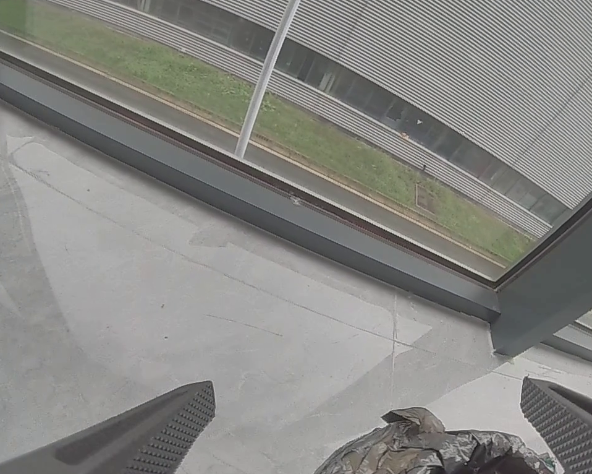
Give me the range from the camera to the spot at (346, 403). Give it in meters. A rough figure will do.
About 0.43 meters
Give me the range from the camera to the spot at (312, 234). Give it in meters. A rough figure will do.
About 0.57 meters
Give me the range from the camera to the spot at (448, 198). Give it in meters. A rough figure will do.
About 0.54 meters
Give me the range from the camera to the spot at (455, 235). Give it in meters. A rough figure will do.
About 0.59 meters
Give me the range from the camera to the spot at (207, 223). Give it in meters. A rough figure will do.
About 0.55 meters
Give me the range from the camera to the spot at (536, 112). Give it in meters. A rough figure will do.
About 0.40 meters
